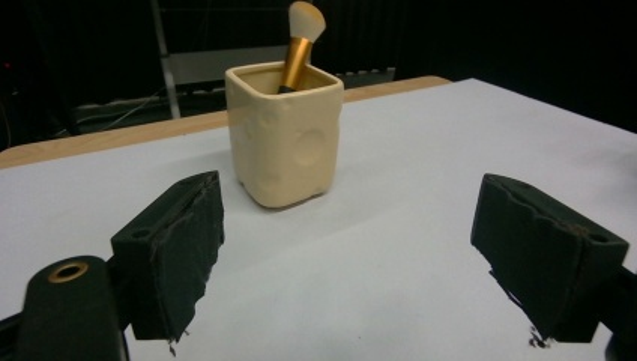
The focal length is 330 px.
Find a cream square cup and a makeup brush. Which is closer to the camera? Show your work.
Cream square cup: at (281, 124), depth ≈ 24.9 cm
Makeup brush: at (305, 17), depth ≈ 28.7 cm
Depths: 24.9 < 28.7
Answer: cream square cup
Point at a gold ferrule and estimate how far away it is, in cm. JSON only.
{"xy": [299, 48], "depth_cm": 29.6}
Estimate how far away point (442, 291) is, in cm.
24.3
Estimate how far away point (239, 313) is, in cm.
21.8
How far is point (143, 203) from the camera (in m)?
0.303
